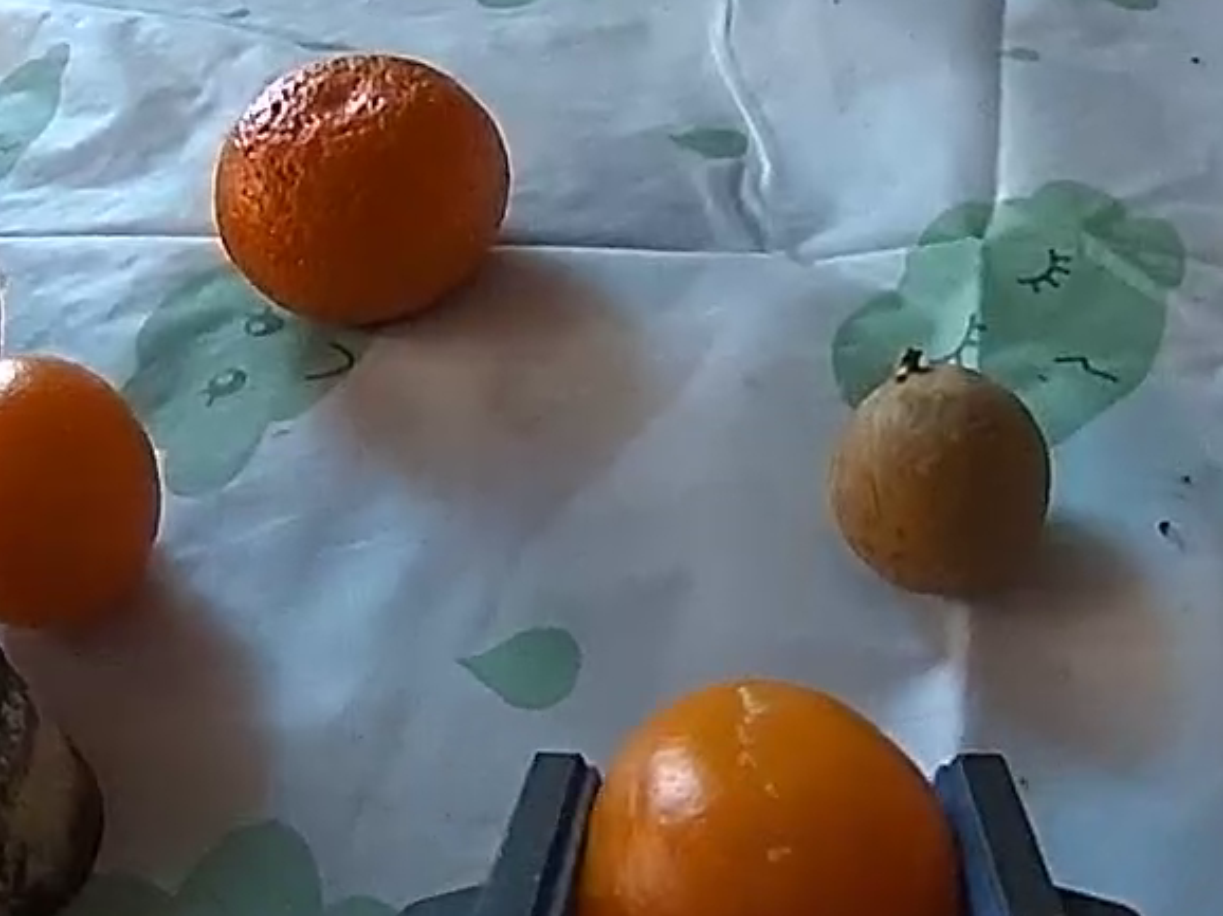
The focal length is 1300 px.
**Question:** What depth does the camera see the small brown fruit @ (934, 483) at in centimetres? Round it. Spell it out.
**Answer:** fourteen centimetres

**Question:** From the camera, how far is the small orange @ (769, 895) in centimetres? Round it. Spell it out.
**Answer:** ten centimetres

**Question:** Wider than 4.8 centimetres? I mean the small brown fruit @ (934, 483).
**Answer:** no

